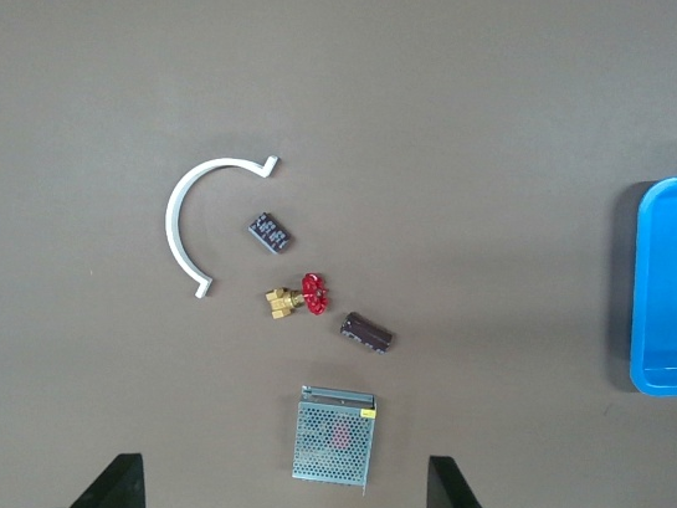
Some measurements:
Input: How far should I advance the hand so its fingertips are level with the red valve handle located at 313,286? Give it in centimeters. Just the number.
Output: 42.4
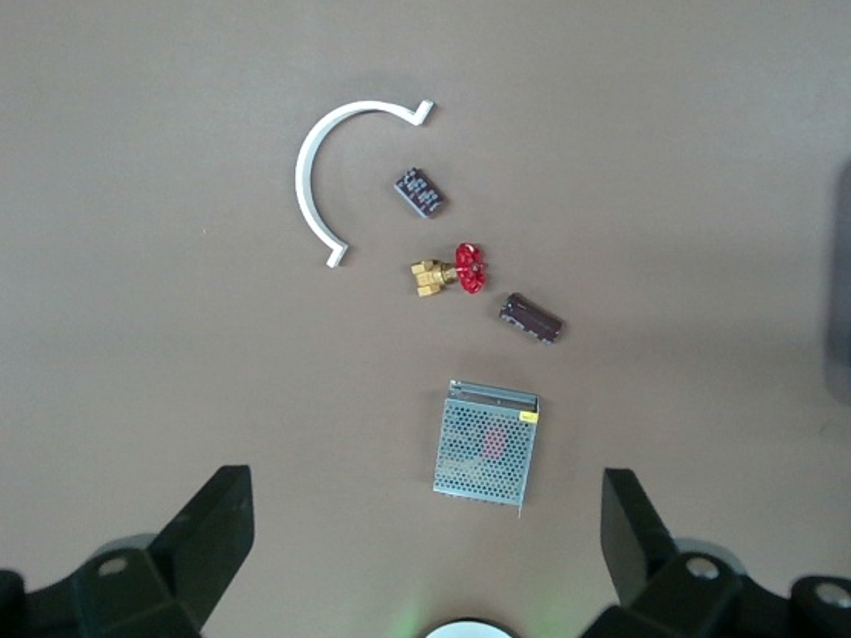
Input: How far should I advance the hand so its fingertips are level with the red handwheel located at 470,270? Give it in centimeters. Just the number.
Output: 43.3
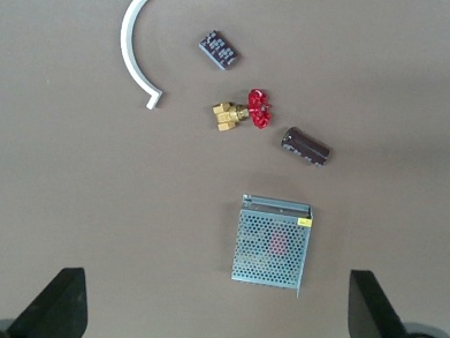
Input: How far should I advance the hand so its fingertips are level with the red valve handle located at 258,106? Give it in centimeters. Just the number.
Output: 41.5
